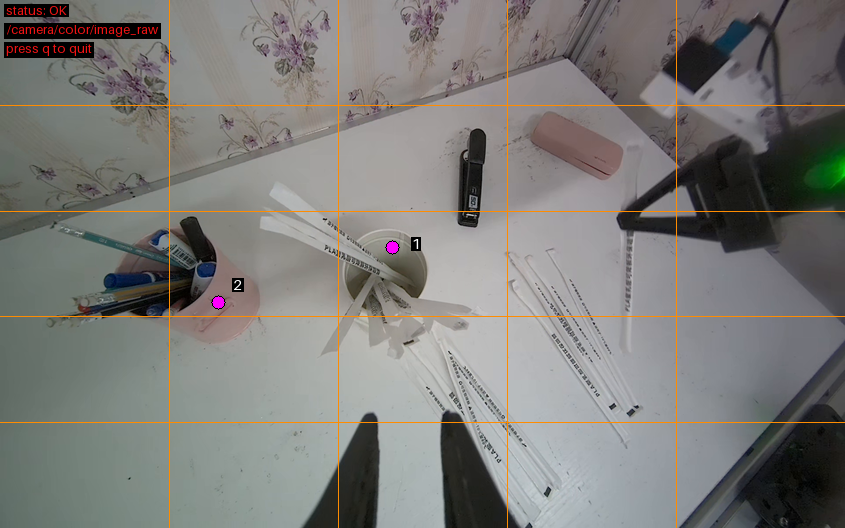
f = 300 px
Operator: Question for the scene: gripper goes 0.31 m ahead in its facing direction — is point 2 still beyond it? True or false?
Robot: False.
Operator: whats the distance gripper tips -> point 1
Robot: approx 0.270 m
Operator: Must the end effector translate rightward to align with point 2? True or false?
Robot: False.
